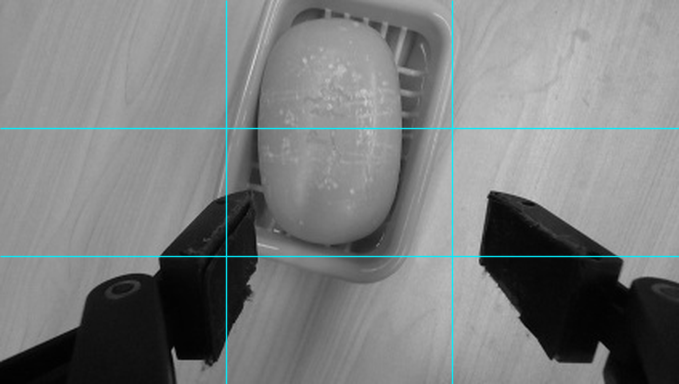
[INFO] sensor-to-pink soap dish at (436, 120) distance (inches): 5.5
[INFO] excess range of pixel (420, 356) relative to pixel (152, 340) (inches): 4.7
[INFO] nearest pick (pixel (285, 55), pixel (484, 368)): pixel (285, 55)
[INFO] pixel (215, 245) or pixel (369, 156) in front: pixel (215, 245)
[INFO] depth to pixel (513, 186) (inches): 6.7
